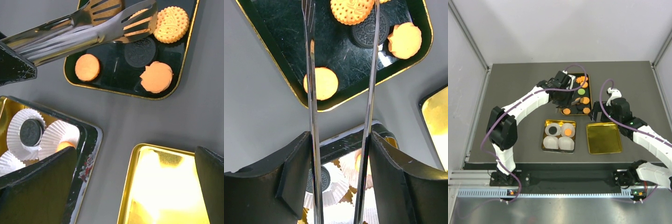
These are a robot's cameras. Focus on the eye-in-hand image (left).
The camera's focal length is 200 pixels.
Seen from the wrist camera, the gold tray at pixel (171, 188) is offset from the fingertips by 44 millimeters to the right.
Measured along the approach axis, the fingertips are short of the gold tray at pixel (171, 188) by 21 millimeters.
